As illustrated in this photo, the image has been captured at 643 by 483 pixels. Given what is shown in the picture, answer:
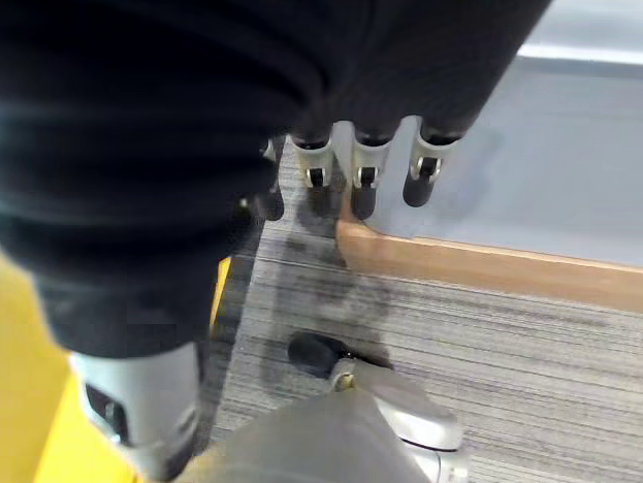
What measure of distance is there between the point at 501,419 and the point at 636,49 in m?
0.572

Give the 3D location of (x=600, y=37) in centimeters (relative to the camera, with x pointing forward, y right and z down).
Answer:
(12.0, 9.9, -7.3)

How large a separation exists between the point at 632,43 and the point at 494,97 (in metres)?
0.049

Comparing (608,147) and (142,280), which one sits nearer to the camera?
(142,280)

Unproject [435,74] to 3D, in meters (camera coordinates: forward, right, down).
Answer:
(0.079, 0.027, -0.039)

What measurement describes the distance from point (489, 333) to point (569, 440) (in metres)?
0.199

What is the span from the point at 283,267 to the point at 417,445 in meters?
0.383

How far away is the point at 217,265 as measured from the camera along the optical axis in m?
0.069

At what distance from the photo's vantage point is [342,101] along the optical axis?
0.277ft

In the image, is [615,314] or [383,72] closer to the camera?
[383,72]

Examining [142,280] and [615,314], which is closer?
[142,280]

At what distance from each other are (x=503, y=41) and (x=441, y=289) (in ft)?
1.774

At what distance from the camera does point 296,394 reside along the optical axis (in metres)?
0.554

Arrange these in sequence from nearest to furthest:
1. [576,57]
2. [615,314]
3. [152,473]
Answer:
[152,473]
[576,57]
[615,314]

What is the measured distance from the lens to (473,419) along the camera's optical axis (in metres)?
0.531

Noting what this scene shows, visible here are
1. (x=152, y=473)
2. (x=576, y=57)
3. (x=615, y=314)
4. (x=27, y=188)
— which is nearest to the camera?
(x=27, y=188)

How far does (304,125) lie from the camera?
8.8 cm

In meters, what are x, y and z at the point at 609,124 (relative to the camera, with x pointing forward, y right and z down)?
(0.157, 0.135, -0.055)

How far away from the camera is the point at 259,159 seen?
0.216 ft

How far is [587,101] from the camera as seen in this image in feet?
0.481

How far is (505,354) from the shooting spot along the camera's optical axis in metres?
0.540

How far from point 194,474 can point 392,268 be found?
18.44 inches

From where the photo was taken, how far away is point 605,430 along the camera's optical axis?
508 millimetres
